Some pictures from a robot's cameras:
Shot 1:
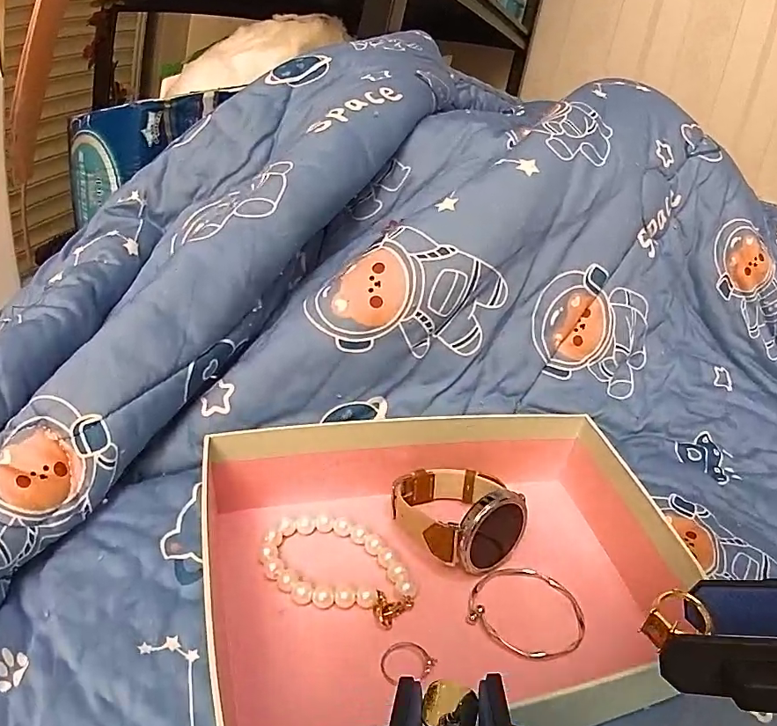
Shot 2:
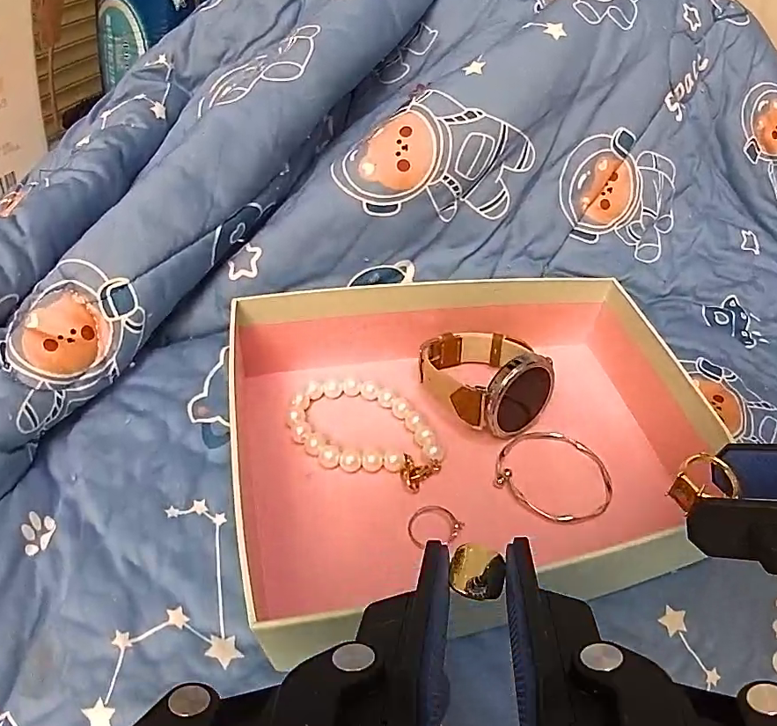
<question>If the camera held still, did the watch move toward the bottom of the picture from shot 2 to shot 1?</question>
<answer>yes</answer>
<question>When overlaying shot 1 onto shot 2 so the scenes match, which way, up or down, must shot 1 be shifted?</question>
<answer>up</answer>
